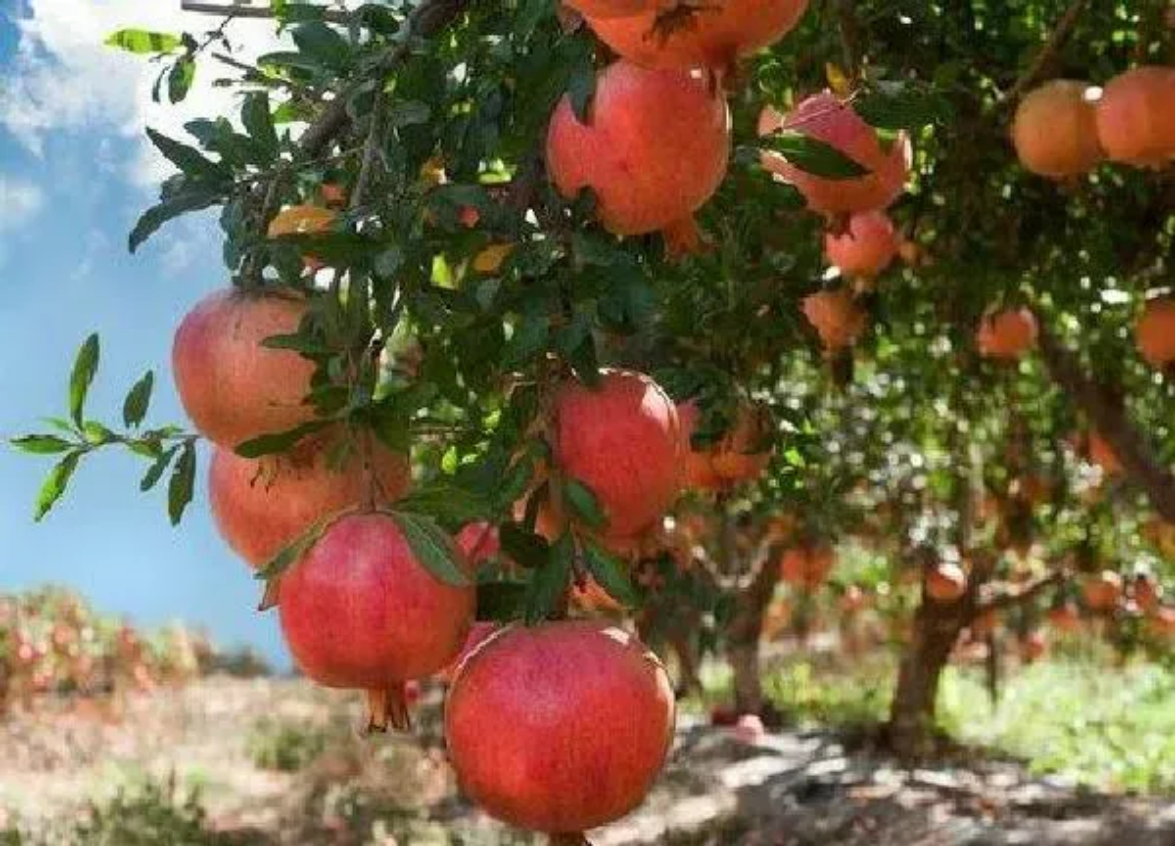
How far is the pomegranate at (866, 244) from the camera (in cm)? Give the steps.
Edge pixels: (824, 243), (900, 243)
Actual size ≈ 14.7 cm
Size in pixels = 900 − 824 = 76 px
Focal length ≈ 1610 px
Depth = focal length × actual size / size in pixels = 1610 × 14.7 / 76 = 311.4 cm
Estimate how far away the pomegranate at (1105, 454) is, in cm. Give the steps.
Edge pixels: (1090, 434), (1115, 474)
Actual size ≈ 16.3 cm
Size in pixels = √((1115 − 1090)² + (474 − 434)²) = 47 px
Depth = focal length × actual size / size in pixels = 1610 × 16.3 / 47 = 558.4 cm
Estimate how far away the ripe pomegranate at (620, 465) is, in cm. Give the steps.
Edge pixels: (618, 368), (618, 540)
Actual size ≈ 13.0 cm
Size in pixels = 540 − 368 = 172 px
Depth = focal length × actual size / size in pixels = 1610 × 13.0 / 172 = 121.7 cm
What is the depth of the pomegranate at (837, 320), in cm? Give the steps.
Edge pixels: (819, 290), (852, 346)
Actual size ≈ 14.8 cm
Size in pixels = √((852 − 819)² + (346 − 290)²) = 65 px
Depth = focal length × actual size / size in pixels = 1610 × 14.8 / 65 = 366.6 cm
